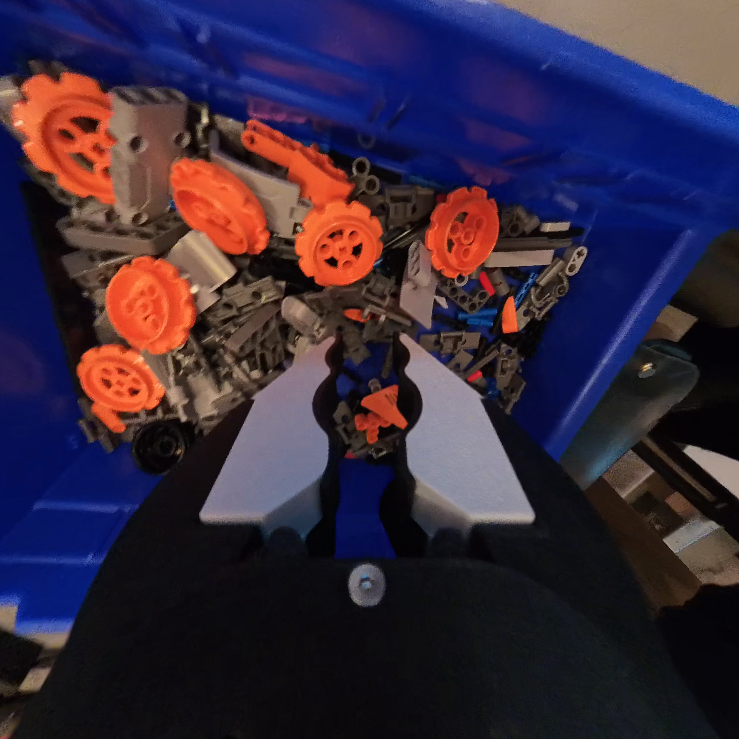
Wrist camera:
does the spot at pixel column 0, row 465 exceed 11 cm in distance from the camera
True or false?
true
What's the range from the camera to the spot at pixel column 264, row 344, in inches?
6.5 in
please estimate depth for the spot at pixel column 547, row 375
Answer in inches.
7.4 in
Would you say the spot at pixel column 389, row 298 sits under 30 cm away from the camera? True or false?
true
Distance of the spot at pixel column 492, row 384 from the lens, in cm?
21.3 cm
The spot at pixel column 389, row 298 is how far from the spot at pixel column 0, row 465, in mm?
192 mm
